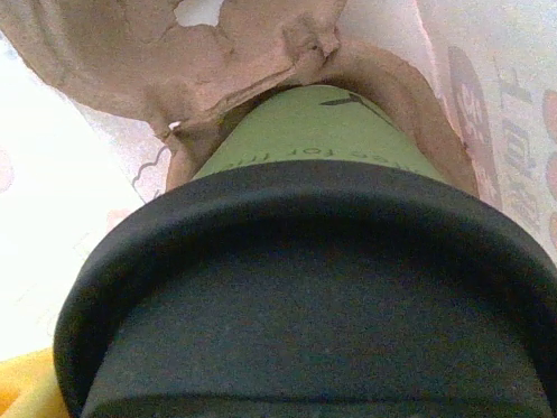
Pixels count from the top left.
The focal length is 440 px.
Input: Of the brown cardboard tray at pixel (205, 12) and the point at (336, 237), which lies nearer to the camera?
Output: point at (336, 237)
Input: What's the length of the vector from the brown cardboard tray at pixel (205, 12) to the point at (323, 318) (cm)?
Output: 12.8
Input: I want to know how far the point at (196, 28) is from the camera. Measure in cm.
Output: 15.1
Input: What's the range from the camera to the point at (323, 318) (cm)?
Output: 5.6
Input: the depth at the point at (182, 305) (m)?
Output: 0.062
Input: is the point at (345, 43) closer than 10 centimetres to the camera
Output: no
